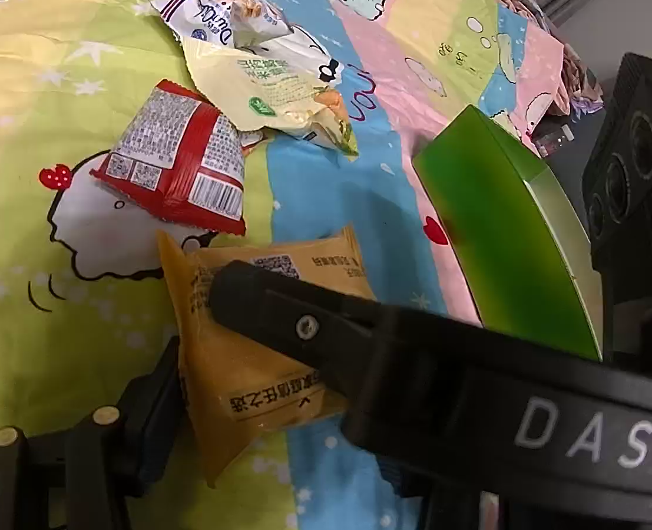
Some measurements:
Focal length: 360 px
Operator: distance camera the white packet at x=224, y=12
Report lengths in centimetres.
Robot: 16.1
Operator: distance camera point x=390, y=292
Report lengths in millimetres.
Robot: 190
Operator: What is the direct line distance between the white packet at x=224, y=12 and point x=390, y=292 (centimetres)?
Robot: 18.2
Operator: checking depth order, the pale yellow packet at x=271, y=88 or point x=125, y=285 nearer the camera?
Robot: point x=125, y=285
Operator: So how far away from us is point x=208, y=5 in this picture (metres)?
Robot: 0.158
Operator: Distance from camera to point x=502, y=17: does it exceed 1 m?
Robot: No.
